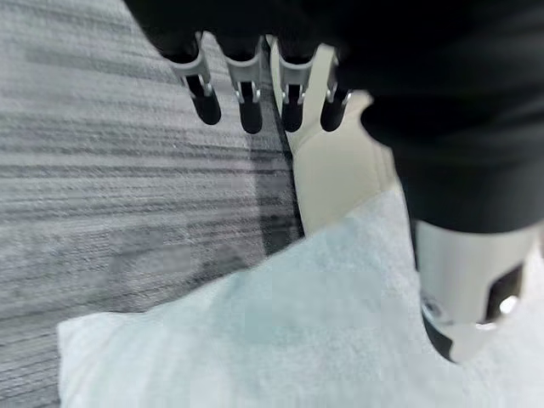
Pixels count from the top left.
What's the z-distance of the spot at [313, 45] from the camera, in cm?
Estimated at 11.5 cm.
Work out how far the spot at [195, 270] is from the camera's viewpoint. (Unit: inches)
It's 18.6 in away.
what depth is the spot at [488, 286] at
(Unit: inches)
Roughly 2.4 in.
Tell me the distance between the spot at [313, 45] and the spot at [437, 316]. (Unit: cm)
About 11.4 cm.
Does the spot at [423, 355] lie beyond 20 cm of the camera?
No.
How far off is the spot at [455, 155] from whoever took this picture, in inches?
Roughly 2.0 in.
